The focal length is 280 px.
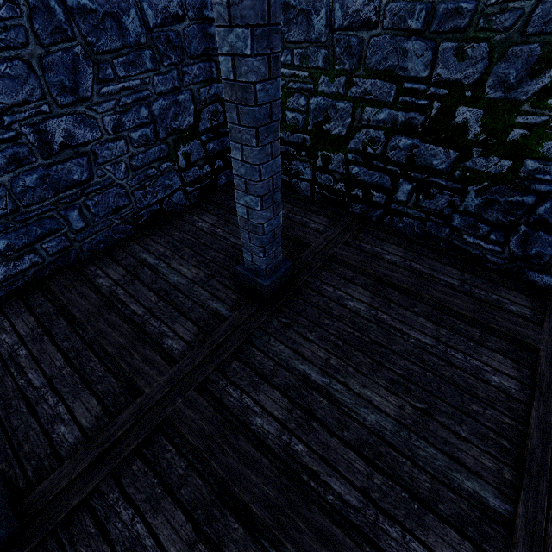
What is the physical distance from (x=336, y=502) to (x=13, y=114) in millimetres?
4989

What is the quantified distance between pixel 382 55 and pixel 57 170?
4443 millimetres

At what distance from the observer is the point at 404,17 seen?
10.5 feet

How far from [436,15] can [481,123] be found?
50.3 inches

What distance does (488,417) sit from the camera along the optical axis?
2.57m

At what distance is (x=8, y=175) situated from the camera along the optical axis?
10.6ft

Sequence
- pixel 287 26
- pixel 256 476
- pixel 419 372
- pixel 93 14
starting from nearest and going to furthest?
1. pixel 256 476
2. pixel 419 372
3. pixel 93 14
4. pixel 287 26

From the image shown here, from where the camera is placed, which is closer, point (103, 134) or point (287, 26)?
point (103, 134)

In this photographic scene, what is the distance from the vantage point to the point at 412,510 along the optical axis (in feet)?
6.91

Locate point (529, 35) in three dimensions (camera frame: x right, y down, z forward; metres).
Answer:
(2.49, -2.36, 2.72)

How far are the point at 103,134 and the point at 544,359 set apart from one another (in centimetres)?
603

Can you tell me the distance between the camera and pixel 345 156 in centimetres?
460

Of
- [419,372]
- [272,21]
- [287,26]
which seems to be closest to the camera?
[272,21]

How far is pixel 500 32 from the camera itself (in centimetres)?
282

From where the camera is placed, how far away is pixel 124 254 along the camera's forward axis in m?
4.36

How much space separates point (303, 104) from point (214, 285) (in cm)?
331

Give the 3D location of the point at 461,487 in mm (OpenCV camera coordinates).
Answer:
(1481, 1687, 2199)

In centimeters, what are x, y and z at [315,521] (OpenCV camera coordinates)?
(29, 182, 205)

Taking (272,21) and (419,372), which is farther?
(419,372)

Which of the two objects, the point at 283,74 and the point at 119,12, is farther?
the point at 283,74

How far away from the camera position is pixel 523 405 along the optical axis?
264cm

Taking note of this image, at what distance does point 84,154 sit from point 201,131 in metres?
2.00

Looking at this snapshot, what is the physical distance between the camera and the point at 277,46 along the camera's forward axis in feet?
6.68
